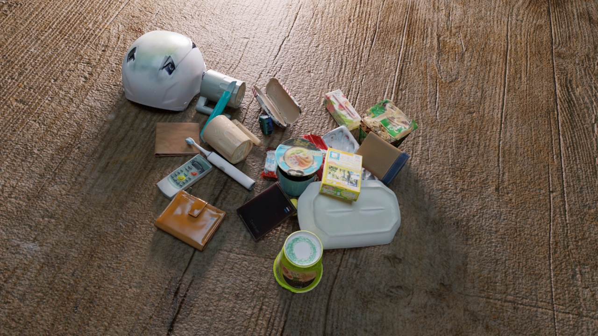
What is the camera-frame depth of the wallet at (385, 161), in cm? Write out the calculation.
Edge pixels: (361, 143), (399, 171)
Actual span across the view ~ 11.6 cm
Span in pixels = sqrt((399 - 361)**2 + (171 - 143)**2) = 47 px
Focal length ~ 430 px
Depth = focal length * actual span / span in pixels = 430 * 11.6 / 47 = 106.1 cm
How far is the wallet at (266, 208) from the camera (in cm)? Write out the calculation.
Edge pixels: (245, 226), (287, 196)
Actual span across the view ~ 12.1 cm
Span in pixels = sqrt((287 - 245)**2 + (226 - 196)**2) = 52 px
Depth = focal length * actual span / span in pixels = 430 * 12.1 / 52 = 100.1 cm
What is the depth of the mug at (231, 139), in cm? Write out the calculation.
Edge pixels: (208, 123), (247, 156)
Actual span across the view ~ 13.1 cm
Span in pixels = sqrt((247 - 208)**2 + (156 - 123)**2) = 51 px
Depth = focal length * actual span / span in pixels = 430 * 13.1 / 51 = 110.5 cm
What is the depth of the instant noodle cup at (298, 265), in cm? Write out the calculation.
Edge pixels: (298, 230), (298, 292)
Actual span across the view ~ 13.2 cm
Span in pixels = 292 - 230 = 62 px
Depth = focal length * actual span / span in pixels = 430 * 13.2 / 62 = 91.5 cm
